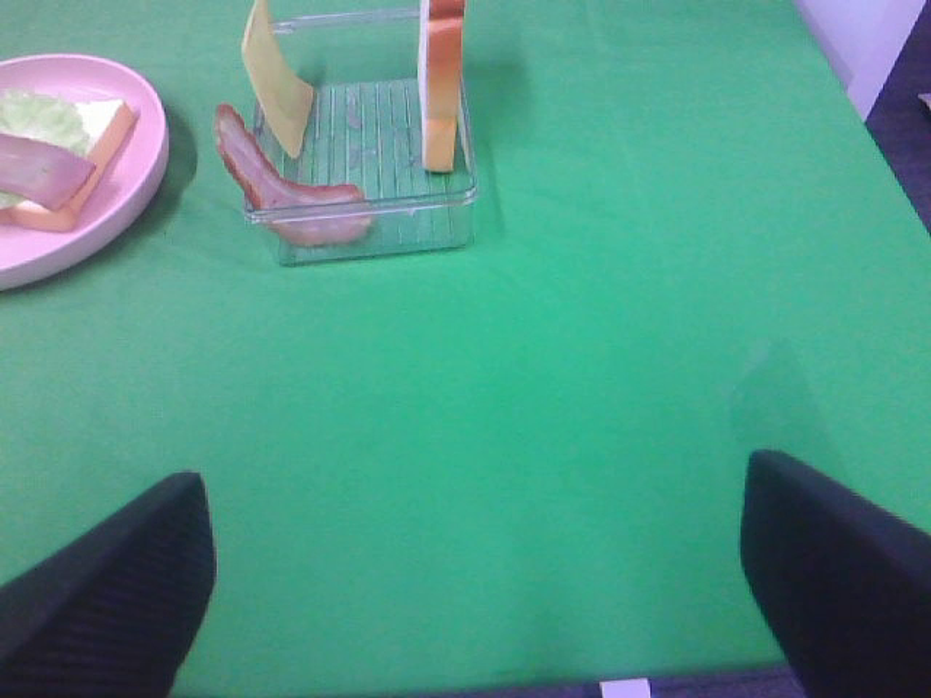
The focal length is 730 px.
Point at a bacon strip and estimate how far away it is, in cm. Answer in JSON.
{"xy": [44, 173], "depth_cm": 45.0}
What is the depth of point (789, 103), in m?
0.510
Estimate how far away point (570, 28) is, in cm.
57.4
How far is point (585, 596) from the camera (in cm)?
32.2
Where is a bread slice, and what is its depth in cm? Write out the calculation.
Position in the image: (441, 151)
Endpoints: (419, 84), (458, 86)
Span in the image = sqrt((458 - 419)^2 + (86 - 84)^2) = 39 px
True span ≈ 2.4 cm
Depth = focal length * true span / span in the image = 730 * 2.4 / 39 = 44.9 cm
